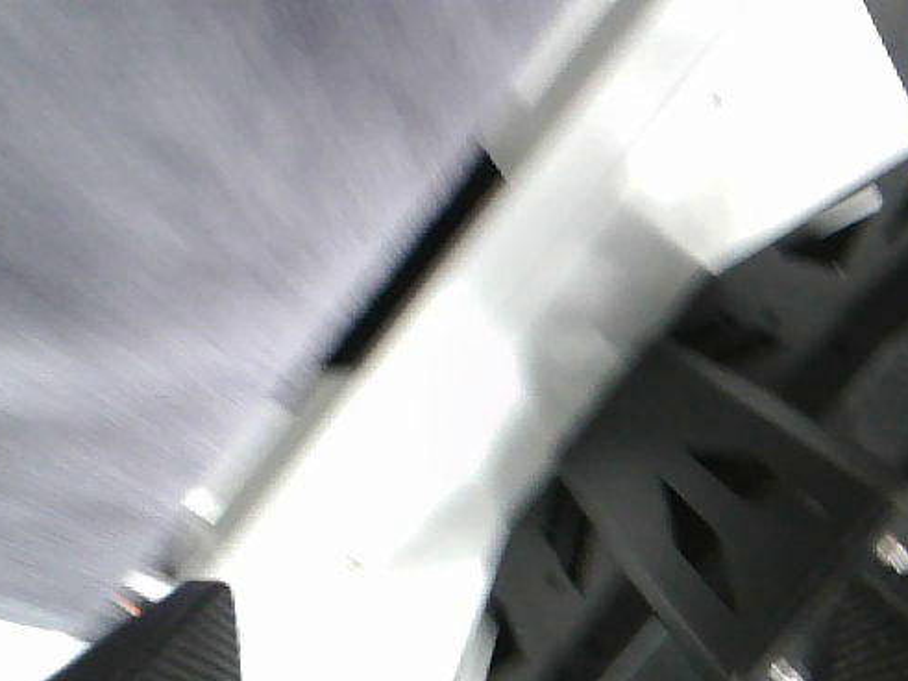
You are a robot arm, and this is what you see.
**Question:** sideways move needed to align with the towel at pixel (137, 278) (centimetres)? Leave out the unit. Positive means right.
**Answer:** -7.5

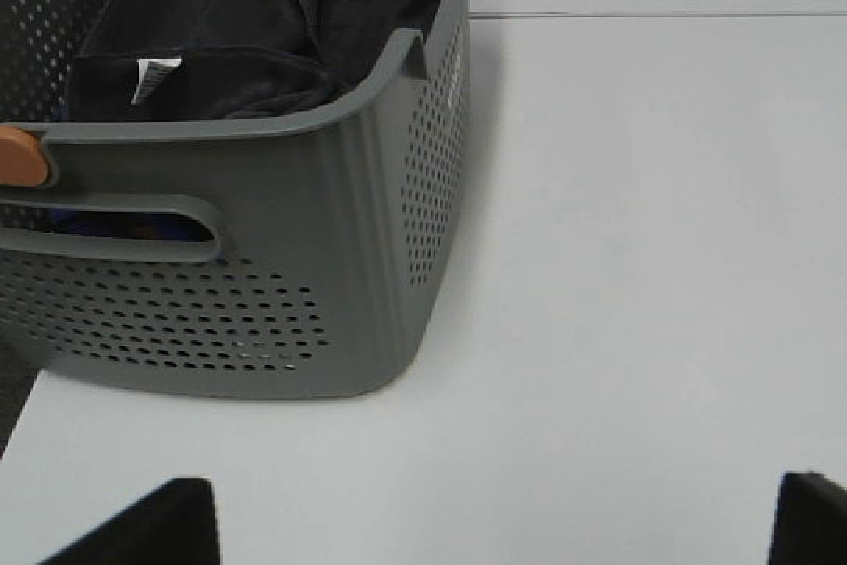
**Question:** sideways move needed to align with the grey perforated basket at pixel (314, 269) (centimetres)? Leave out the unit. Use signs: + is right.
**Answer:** -7.6

